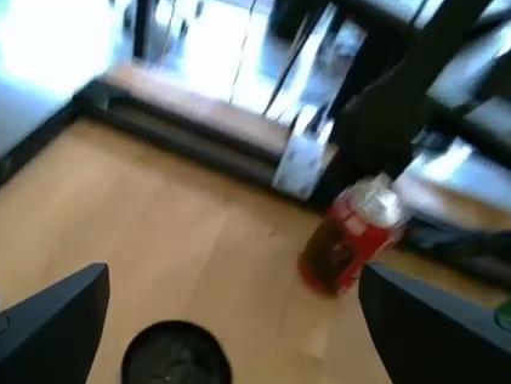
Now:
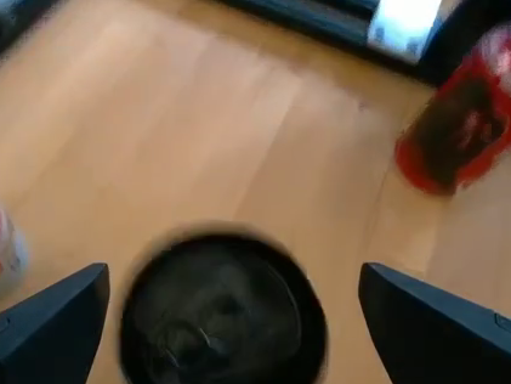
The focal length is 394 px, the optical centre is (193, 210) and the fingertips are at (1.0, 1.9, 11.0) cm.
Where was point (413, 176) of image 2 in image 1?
[310, 284]
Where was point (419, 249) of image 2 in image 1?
[317, 340]
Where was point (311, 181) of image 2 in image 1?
[238, 287]
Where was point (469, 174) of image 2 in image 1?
[342, 284]
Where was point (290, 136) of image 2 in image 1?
[222, 252]
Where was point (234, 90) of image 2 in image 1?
[180, 217]
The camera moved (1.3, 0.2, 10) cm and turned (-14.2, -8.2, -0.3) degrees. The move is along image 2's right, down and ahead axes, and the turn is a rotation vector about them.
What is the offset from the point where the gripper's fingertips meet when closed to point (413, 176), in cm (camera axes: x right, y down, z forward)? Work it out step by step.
In image 1: (310, 284)
Lens distortion: small
Corrected for the turn = (310, 284) rotated by (14.2, 8.2, 0.3) degrees = (372, 187)
Parallax in x = 372 − 413 = -41 px
Pixels from centre = 372 − 193 = 179 px
Depth = (focal length × move right − pixels from centre × move ahead) / parallax = (394 × 1.3 − 179 × 10) / (-41) = (512.2 − 1790) / (-41) = -1277.8 / (-41) = 31.2 cm
Right of the camera = (x − centre x) × depth / focal length = (413 − 193) × 31.2 / 394 = 17.4 cm
Down from the camera = (y − centre y) × depth / focal length = (176 − 210) × 31.2 / 394 = -2.7 cm
Offset = (right, down, depth) − fingertips = (17.4, -2.7, 31.2) − (1.0, 1.9, 11.0) = (16.4, -4.6, 20.2) cm
If I closed now, would that point be between the fingertips? no
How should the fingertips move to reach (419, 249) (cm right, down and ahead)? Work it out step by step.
In image 1: (317, 340)
Lens distortion: small
Corrected for the turn = (317, 340) rotated by (14.2, 8.2, 0.3) degrees = (374, 243)
Parallax in x = 374 − 419 = -45 px
Pixels from centre = 374 − 193 = 181 px
Depth = (focal length × move right − pixels from centre × move ahead) / parallax = (394 × 1.3 − 181 × 10) / (-45) = (512.2 − 1810) / (-45) = -1297.8 / (-45) = 28.8 cm
Right of the camera = (x − centre x) × depth / focal length = (419 − 193) × 28.8 / 394 = 16.5 cm
Down from the camera = (y − centre y) × depth / focal length = (249 − 210) × 28.8 / 394 = 2.9 cm
Offset = (right, down, depth) − fingertips = (16.5, 2.9, 28.8) − (1.0, 1.9, 11.0) = (15.5, 1.0, 17.8) cm
If I closed now, would that point be between the fingertips? no
